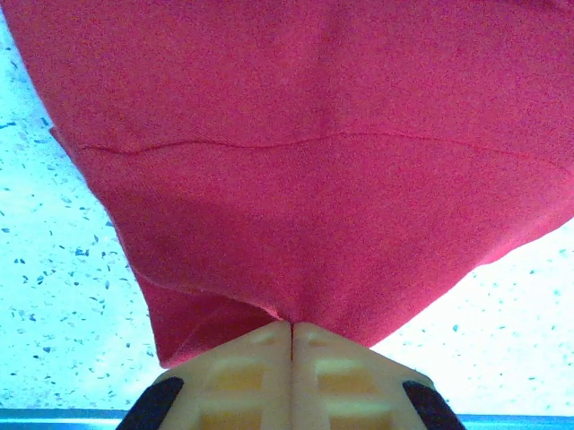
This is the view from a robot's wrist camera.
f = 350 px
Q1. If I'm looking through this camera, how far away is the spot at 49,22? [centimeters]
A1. 11

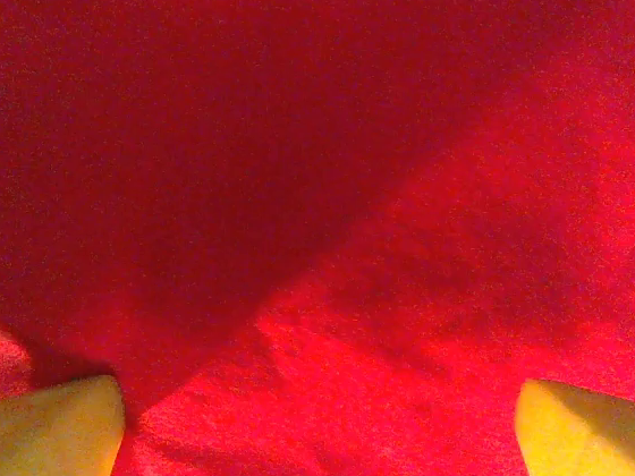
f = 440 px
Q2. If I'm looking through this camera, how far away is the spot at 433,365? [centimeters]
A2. 10

